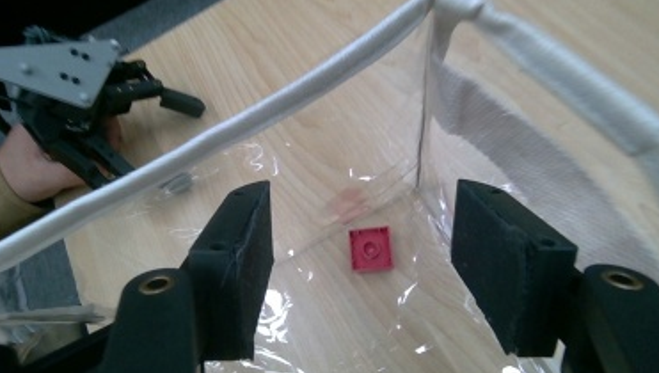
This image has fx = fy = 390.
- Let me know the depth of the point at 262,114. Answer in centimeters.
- 11.5 cm
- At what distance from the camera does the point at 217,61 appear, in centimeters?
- 41.2 cm
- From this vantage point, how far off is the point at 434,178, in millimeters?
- 317 mm
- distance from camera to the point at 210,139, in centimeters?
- 11.4 cm
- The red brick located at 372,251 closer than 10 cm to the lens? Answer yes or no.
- No
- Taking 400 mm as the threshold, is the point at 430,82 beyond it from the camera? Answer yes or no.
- No
